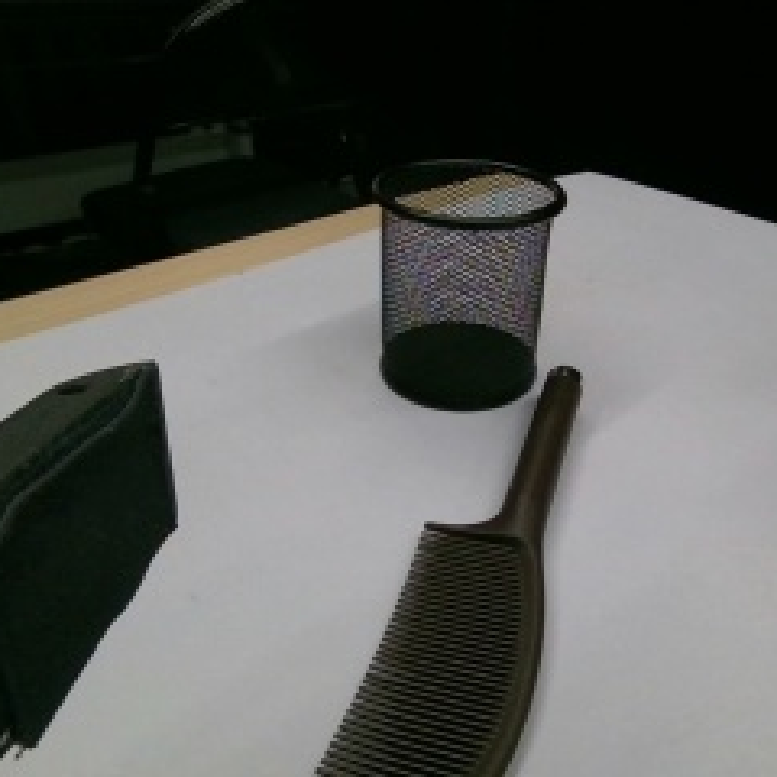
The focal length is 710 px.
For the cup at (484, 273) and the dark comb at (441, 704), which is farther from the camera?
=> The cup is deeper.
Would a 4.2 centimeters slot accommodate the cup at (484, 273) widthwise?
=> no
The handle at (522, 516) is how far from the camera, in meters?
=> I'd estimate 0.268 meters.
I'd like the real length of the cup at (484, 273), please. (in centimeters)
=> I'd put the cup at (484, 273) at 13.0 centimeters.
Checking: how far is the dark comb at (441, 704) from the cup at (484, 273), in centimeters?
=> About 17.7 centimeters apart.
